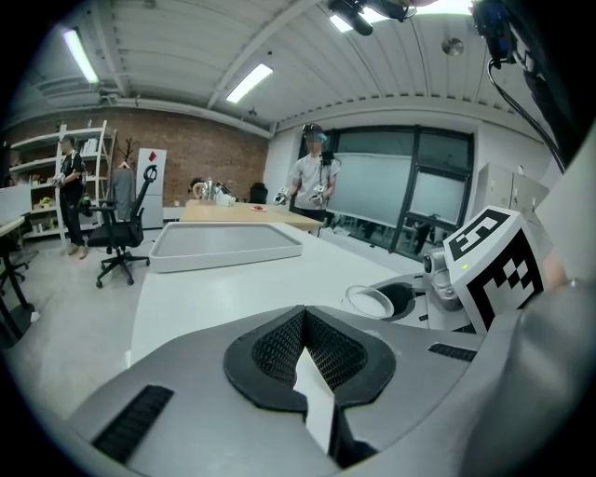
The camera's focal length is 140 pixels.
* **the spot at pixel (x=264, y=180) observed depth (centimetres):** 394.4
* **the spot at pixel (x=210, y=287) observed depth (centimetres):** 21.3
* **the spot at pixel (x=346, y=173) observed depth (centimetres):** 261.1
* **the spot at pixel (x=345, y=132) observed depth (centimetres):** 251.4
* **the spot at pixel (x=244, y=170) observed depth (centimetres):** 347.8
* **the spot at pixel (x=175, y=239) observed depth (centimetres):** 30.2
